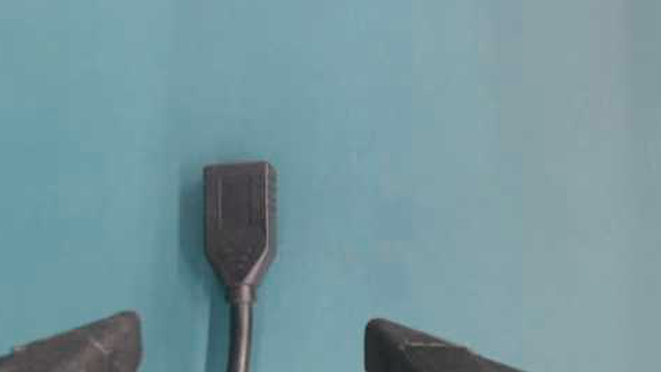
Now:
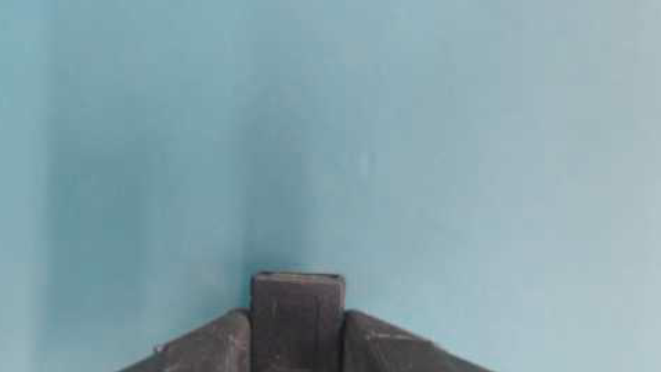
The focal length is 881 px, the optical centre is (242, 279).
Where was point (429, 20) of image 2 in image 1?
[407, 42]
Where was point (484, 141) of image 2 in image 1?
[452, 131]
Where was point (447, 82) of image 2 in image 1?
[422, 87]
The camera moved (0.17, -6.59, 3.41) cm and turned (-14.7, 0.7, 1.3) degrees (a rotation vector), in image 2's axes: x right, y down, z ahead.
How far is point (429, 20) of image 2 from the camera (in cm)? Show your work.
Same point in image 1: (407, 42)
Lens distortion: small
With the camera's turn undone = (407, 42) rotated by (14.7, -0.7, -1.3) degrees = (405, -228)
Parallax in y = -228 - 20 = -248 px
Pixels from centre = -228 - 279 = -507 px
Depth = (focal length * move down - pixels from centre * move ahead) / parallax = (881 * (-6.59) - (-507) * 3.41) / (-248) = (-5805.79 - (-1728.87)) / (-248) = -4076.92 / (-248) = 16.4 cm
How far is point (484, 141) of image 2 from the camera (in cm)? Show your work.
Same point in image 1: (452, 131)
Lens distortion: small
With the camera's turn undone = (452, 131) rotated by (14.7, -0.7, -1.3) degrees = (451, -122)
Parallax in y = -122 - 141 = -263 px
Pixels from centre = -122 - 279 = -401 px
Depth = (focal length * move down - pixels from centre * move ahead) / parallax = (881 * (-6.59) - (-401) * 3.41) / (-263) = (-5805.79 - (-1367.41)) / (-263) = -4438.38 / (-263) = 16.9 cm
